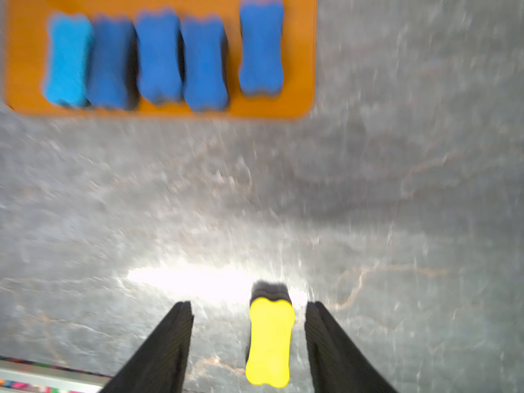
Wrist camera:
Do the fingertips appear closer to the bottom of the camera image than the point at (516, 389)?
No.

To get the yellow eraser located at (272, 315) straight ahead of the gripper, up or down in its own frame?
Down.

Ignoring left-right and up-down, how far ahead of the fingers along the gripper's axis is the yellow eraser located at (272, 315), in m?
0.064 m.

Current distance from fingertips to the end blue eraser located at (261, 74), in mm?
164 mm.

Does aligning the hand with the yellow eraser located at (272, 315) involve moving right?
Yes.

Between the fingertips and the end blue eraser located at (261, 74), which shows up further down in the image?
The fingertips.

